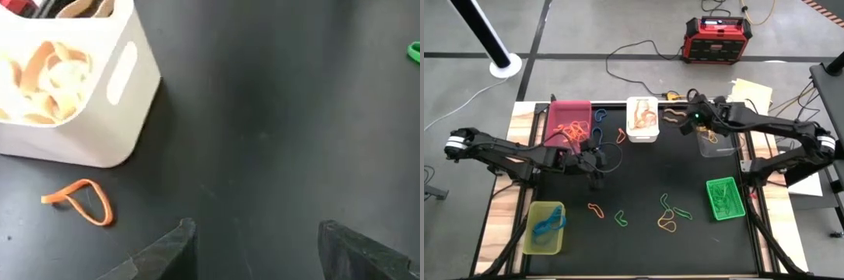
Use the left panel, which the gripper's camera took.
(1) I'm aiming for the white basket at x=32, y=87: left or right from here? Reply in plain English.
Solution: To bring the tool in line with the white basket at x=32, y=87, nudge it left.
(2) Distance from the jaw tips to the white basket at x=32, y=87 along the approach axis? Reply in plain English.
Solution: Looking down the gripper's axis, the fingertips are behind the white basket at x=32, y=87 by 25.1 cm.
